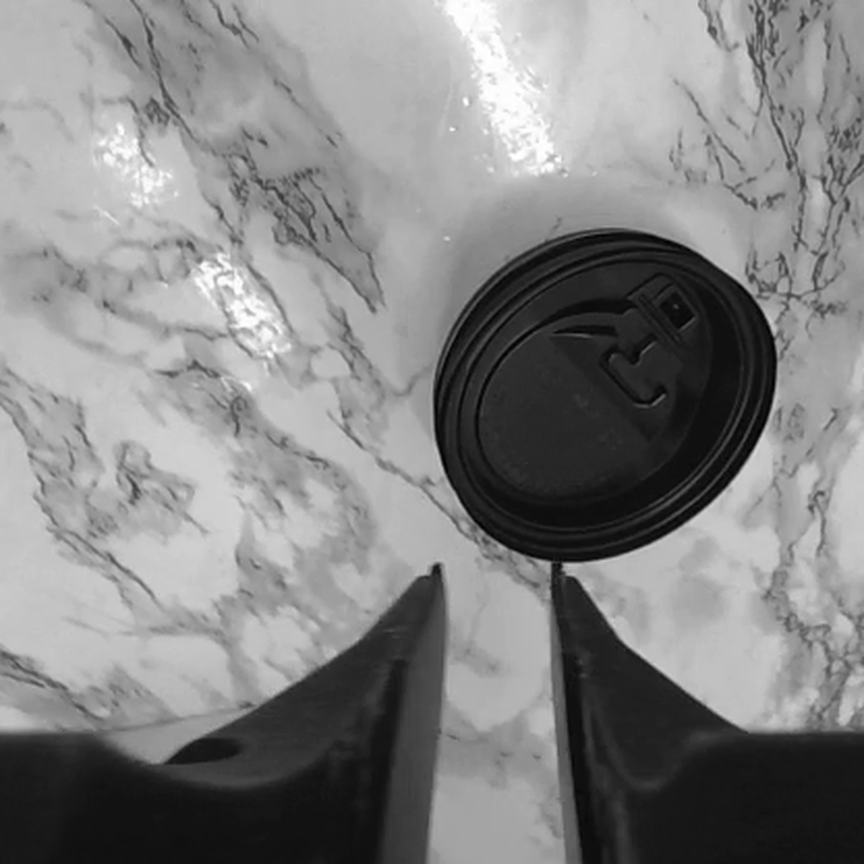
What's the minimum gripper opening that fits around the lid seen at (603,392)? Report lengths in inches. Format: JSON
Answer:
{"result_in": 3.5}
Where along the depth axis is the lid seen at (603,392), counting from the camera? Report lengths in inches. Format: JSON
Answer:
{"result_in": 8.7}
